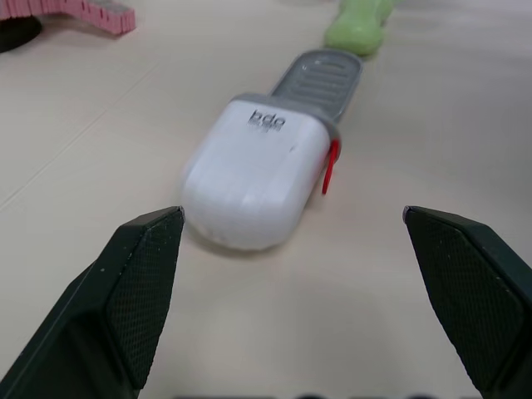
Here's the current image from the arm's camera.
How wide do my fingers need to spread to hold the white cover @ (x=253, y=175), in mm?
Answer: 62 mm
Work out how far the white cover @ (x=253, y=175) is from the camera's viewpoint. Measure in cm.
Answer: 15.7 cm
